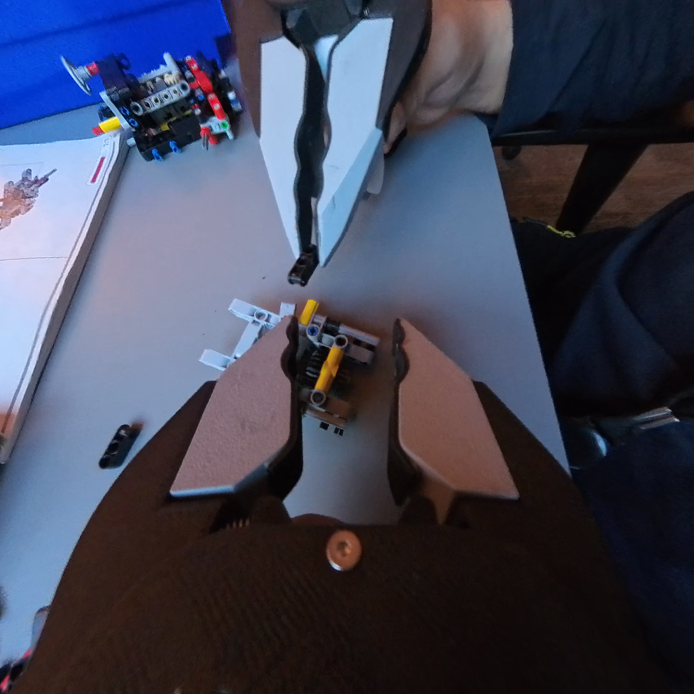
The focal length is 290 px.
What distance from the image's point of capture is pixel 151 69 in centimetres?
27.8

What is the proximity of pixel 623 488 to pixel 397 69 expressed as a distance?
0.758ft

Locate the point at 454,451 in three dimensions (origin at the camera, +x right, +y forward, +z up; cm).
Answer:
(2.6, 7.1, -2.5)

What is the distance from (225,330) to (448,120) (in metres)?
0.250

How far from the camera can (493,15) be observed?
0.598ft

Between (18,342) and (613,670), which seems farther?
(18,342)

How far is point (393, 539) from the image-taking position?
0.051 metres

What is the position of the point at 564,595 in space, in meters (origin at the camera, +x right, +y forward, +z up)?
(0.034, 0.046, -0.039)

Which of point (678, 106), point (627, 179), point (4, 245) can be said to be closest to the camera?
point (4, 245)

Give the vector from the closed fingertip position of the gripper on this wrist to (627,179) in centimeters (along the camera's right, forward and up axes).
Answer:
(103.1, 91.7, 60.2)

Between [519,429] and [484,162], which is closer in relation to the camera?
[519,429]

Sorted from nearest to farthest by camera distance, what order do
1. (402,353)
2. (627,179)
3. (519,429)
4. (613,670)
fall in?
(613,670) < (519,429) < (402,353) < (627,179)

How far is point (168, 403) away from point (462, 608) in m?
0.180

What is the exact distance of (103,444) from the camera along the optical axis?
16.7cm

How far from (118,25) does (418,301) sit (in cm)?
34.6

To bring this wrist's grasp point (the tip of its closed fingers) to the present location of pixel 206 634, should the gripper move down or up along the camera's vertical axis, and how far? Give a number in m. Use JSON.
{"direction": "down", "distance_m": 0.056}

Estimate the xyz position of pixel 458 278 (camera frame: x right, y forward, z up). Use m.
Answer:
(0.073, 0.190, 0.045)

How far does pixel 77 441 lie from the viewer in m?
0.169

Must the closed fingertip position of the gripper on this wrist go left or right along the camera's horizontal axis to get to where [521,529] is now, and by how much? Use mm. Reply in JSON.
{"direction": "right", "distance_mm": 34}

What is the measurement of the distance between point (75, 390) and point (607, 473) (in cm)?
31.6

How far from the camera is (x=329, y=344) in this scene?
0.519 feet

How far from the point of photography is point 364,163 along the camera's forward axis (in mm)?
133

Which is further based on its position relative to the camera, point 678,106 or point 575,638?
point 678,106

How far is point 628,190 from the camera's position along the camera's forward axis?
1050mm

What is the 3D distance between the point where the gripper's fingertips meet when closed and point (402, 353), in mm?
54

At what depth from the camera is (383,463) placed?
154mm

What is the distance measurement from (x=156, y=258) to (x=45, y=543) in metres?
0.179
